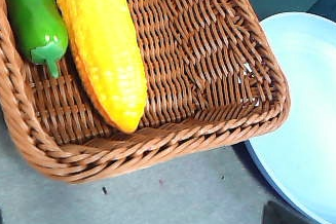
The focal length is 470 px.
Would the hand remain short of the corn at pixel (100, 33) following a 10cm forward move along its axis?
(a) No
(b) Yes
b
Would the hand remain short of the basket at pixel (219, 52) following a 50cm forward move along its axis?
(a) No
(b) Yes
a
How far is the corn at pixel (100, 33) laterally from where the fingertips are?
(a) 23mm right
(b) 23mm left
b
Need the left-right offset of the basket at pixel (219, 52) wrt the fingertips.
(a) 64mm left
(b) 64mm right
b
